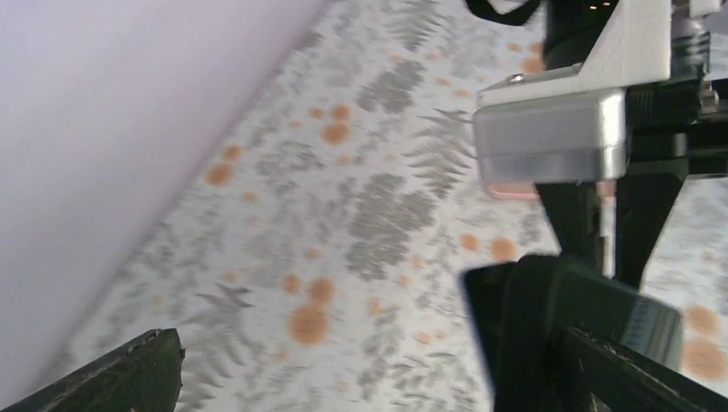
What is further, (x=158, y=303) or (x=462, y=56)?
(x=462, y=56)

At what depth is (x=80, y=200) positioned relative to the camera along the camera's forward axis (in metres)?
0.434

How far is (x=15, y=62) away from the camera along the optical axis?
336mm

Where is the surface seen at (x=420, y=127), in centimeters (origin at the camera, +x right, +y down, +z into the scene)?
(8.2, -11.4, 57.8)

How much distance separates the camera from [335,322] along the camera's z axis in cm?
45.2

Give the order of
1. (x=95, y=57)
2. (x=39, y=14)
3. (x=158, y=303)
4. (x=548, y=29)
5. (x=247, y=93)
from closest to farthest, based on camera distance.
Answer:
(x=548, y=29) → (x=39, y=14) → (x=95, y=57) → (x=158, y=303) → (x=247, y=93)

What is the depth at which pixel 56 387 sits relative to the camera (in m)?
0.064

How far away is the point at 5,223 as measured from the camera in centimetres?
37.3

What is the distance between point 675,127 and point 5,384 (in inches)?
24.56

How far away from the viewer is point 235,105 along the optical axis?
616mm

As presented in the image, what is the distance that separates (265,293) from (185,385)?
0.426 ft

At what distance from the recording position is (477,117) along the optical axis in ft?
0.405

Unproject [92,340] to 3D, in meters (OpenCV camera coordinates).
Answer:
(-0.331, 0.164, 0.474)

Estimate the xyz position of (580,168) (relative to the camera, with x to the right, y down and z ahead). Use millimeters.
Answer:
(61, -10, 112)

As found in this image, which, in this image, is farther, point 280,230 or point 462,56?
point 462,56

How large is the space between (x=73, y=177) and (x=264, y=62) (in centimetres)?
33.9

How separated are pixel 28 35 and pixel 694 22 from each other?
46.1 centimetres

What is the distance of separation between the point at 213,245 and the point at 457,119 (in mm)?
382

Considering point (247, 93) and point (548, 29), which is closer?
point (548, 29)

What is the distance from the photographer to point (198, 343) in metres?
0.457

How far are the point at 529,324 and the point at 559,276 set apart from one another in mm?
14

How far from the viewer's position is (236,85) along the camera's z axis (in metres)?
0.604

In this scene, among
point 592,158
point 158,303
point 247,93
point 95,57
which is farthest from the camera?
point 247,93
